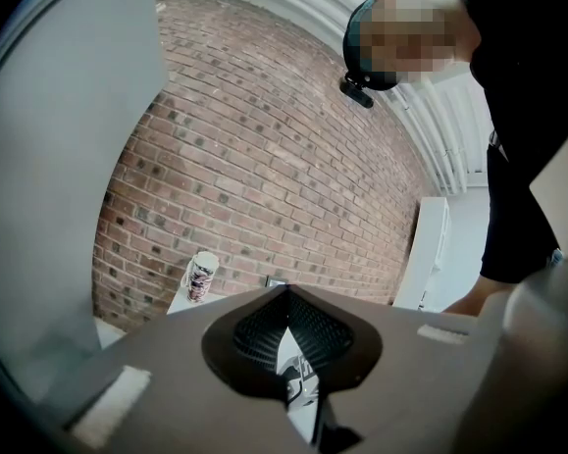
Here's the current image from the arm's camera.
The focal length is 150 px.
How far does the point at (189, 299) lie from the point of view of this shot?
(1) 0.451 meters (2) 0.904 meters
1
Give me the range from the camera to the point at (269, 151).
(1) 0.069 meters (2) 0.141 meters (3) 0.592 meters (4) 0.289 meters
3
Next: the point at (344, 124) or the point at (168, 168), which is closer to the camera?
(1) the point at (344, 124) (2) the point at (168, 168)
2
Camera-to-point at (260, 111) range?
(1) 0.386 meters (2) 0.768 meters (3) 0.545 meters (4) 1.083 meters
3
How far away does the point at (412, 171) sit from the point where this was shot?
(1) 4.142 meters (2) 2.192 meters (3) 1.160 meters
3
